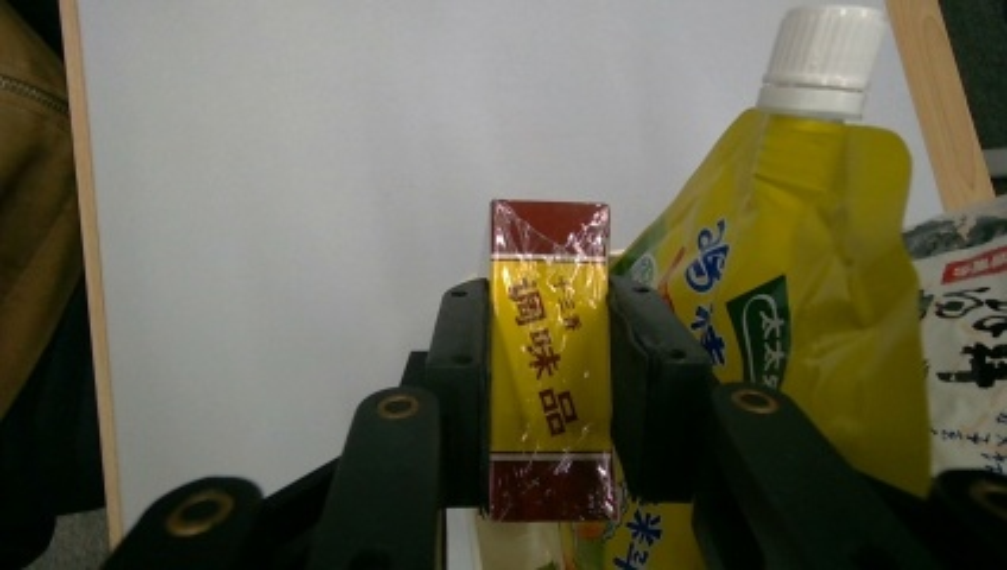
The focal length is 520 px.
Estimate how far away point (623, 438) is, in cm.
8.7
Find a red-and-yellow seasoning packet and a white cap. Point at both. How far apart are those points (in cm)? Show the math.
Red-and-yellow seasoning packet: at (549, 393), depth ≈ 9.5 cm
White cap: at (815, 79), depth ≈ 10.4 cm
Difference across the image ≈ 8.2 cm
Depth difference = 10.4 − 9.5 = 0.9 cm
Total distance = √(difference across the image² + depth difference²) = √(8.2² + 0.9²) = 8.2 cm
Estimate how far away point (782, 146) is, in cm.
11.2
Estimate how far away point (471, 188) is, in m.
0.290
